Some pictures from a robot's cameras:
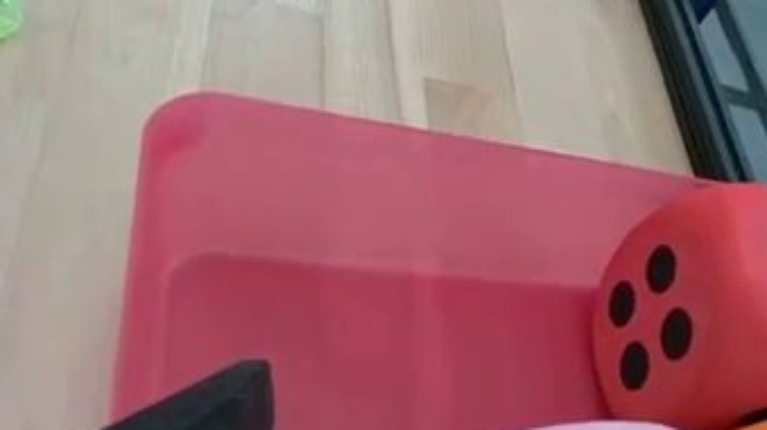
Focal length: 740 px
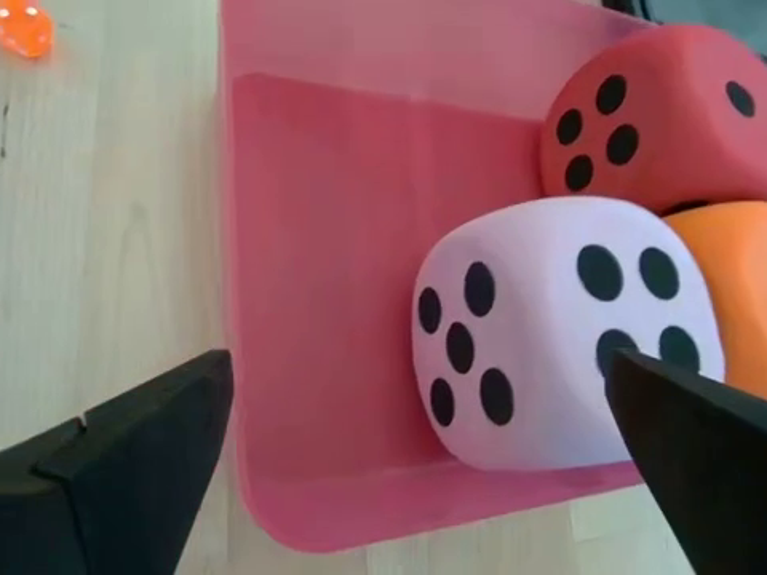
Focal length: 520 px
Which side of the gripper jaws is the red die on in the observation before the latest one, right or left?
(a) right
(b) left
(a)
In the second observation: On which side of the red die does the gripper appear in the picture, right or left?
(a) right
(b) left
(b)
